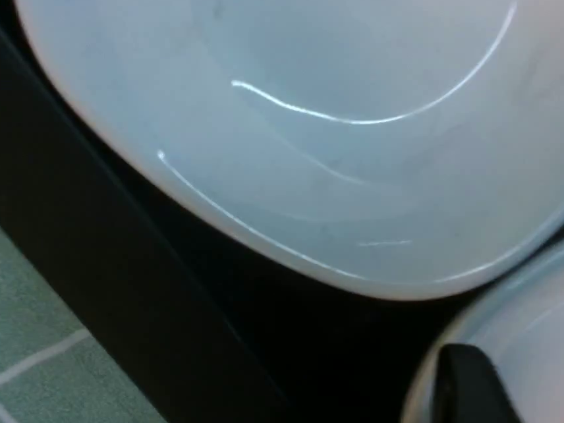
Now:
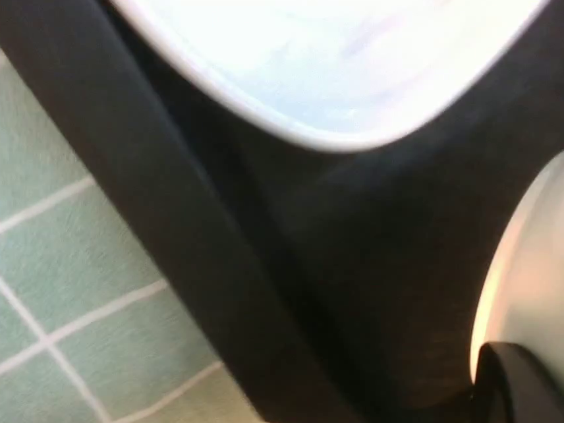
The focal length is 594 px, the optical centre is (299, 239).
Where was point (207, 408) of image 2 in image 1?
out of view
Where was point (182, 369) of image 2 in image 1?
out of view
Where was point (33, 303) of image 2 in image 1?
out of view
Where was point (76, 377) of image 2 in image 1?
out of view
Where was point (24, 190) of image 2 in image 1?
[37, 333]
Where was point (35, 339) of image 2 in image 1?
out of view
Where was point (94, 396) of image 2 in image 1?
out of view
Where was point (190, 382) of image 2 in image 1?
out of view
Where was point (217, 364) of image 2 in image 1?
out of view
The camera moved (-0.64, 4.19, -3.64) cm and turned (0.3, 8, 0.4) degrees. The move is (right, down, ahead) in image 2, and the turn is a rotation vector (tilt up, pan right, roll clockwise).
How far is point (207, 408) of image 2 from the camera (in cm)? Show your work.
In image 1: out of view, so can't triangulate
Depth by eye: about 22.7 cm
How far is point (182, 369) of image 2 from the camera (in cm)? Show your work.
In image 1: out of view, so can't triangulate
Depth by eye: about 21.9 cm
